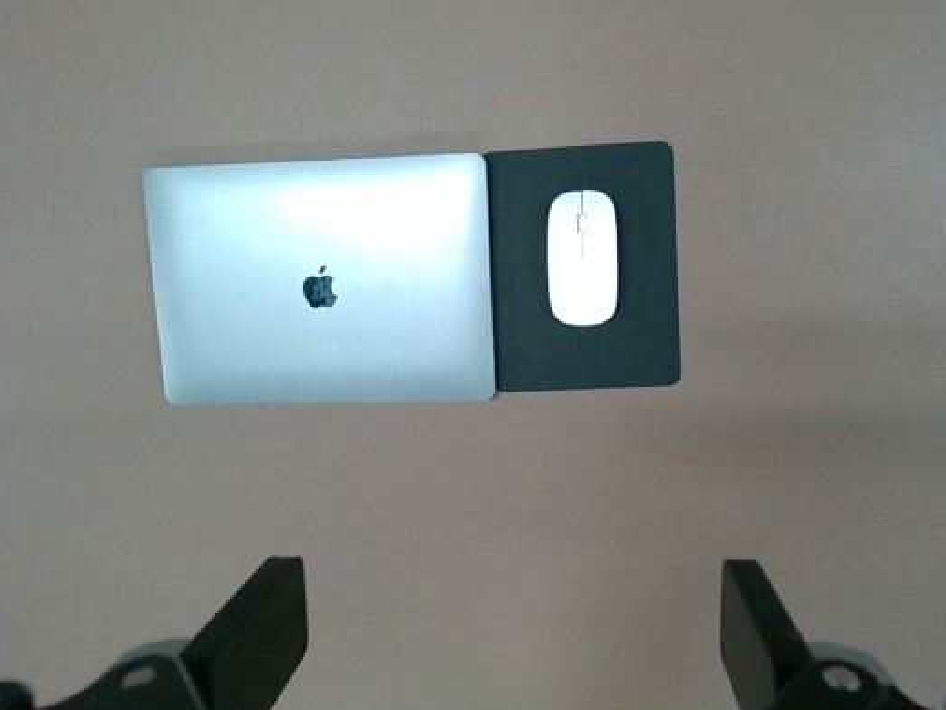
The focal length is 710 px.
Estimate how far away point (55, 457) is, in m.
0.659
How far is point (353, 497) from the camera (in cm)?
64.7
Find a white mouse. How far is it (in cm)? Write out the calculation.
Location: (581, 216)
Endpoints: (582, 190), (582, 325)
Size in the image = 325 - 190 = 135 px
Actual size ~ 11.4 cm
Depth = focal length * actual size / size in the image = 710 * 11.4 / 135 = 60.0 cm
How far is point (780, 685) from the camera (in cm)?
11.4
